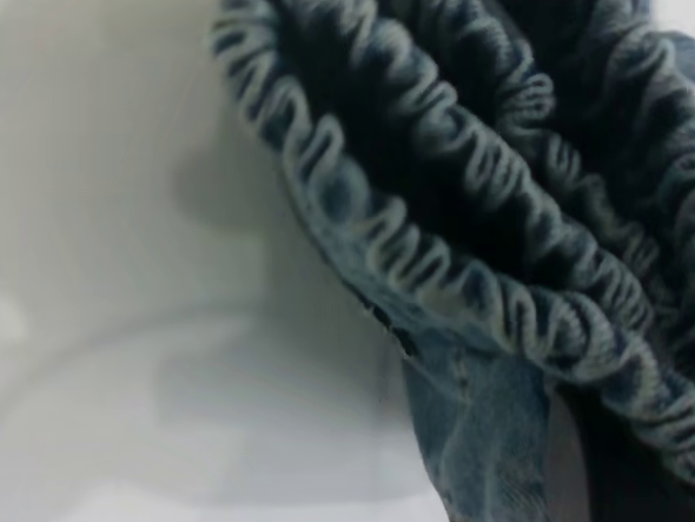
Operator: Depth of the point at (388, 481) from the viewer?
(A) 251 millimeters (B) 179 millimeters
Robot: A
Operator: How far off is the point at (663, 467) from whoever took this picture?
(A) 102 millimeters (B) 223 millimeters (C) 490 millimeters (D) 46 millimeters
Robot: A
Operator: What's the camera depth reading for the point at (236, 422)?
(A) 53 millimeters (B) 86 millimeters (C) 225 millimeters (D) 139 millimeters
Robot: C
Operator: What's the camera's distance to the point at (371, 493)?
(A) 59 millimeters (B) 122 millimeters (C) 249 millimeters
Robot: C
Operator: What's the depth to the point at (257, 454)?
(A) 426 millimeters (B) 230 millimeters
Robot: B
